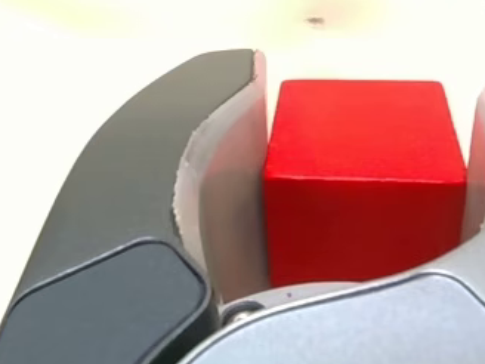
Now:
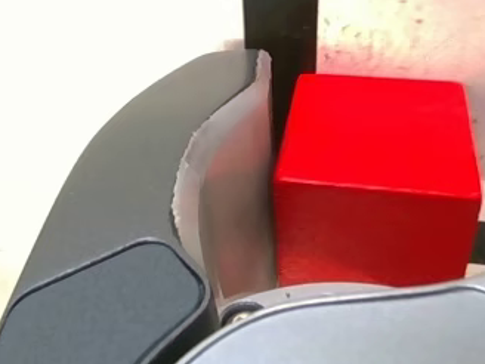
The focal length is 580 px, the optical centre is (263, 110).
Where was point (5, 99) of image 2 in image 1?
out of view
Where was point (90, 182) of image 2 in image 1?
on the gripper
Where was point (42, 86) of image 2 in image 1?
out of view
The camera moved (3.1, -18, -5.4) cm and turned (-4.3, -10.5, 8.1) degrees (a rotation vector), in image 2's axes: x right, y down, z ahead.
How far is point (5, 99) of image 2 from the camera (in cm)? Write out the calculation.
In image 1: out of view, so can't triangulate
Depth ≈ 17.0 cm
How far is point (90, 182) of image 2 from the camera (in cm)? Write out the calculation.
In image 1: it moves with the camera, so can't triangulate
Depth ≈ 8.5 cm
